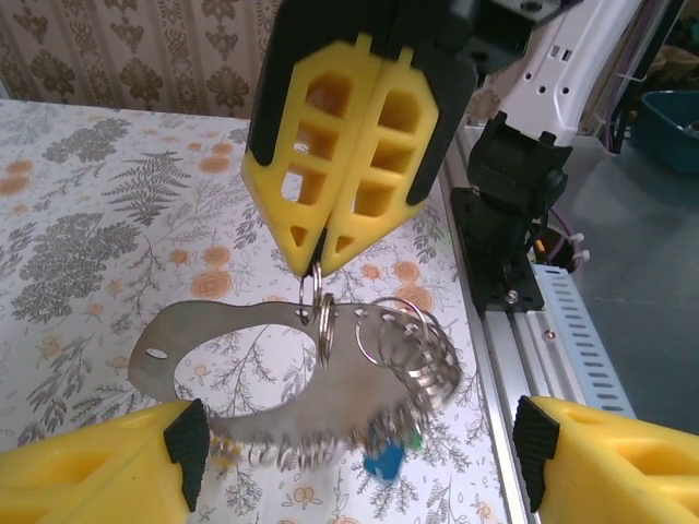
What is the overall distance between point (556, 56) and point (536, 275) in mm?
225

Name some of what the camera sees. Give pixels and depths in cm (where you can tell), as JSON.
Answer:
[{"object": "metal rail", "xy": [546, 317], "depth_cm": 42.9}, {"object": "keyring", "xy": [326, 329]}]

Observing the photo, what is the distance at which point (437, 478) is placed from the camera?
0.311 m

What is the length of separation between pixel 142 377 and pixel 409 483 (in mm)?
227

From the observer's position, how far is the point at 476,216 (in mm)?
465

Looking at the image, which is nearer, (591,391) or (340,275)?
(591,391)

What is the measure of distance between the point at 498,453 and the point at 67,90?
2.709ft

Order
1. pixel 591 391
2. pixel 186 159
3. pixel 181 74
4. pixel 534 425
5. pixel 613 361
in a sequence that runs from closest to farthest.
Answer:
pixel 534 425 < pixel 591 391 < pixel 613 361 < pixel 186 159 < pixel 181 74

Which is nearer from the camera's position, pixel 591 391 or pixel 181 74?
pixel 591 391

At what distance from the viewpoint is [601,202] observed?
0.581 meters

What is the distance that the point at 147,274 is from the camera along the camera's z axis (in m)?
0.427

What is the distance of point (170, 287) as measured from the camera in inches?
16.43

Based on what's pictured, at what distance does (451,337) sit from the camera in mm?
401

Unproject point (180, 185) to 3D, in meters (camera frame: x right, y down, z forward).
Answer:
(-0.218, -0.098, 0.536)

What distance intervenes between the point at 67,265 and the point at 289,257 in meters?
0.409

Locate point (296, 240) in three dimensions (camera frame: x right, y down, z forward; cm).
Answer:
(-1.6, -0.6, 12.0)

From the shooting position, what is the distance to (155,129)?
625 millimetres

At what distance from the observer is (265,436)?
0.319m
